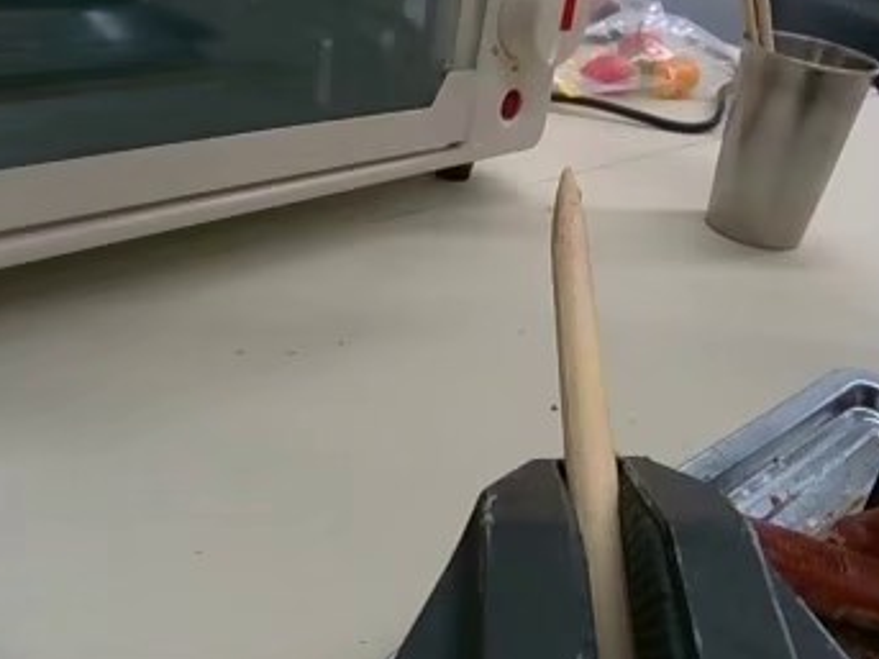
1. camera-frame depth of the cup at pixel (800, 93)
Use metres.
The camera sees the cup at pixel (800, 93) at a depth of 0.464 m.
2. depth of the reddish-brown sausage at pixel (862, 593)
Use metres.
The camera sees the reddish-brown sausage at pixel (862, 593) at a depth of 0.247 m.
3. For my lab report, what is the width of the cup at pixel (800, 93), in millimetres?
The estimated width of the cup at pixel (800, 93) is 55 mm.
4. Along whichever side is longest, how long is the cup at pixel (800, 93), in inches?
The span of the cup at pixel (800, 93) along its longest direction is 4.1 in.
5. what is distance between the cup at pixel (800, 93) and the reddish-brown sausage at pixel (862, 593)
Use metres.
The 3D distance between the cup at pixel (800, 93) and the reddish-brown sausage at pixel (862, 593) comes to 0.296 m.
